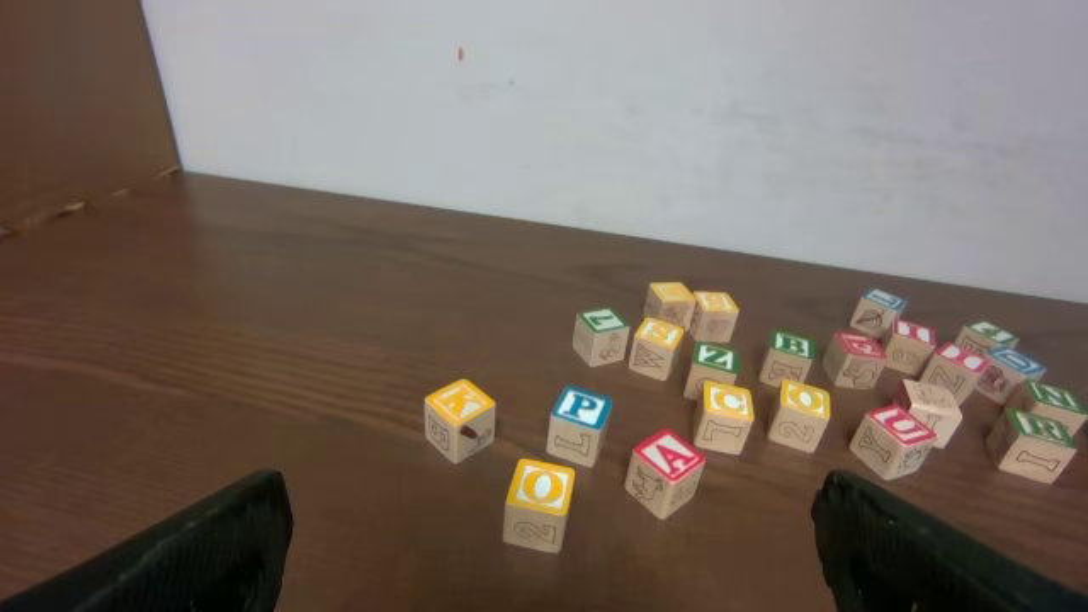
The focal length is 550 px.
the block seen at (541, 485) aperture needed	30 millimetres.
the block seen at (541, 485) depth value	271 millimetres.
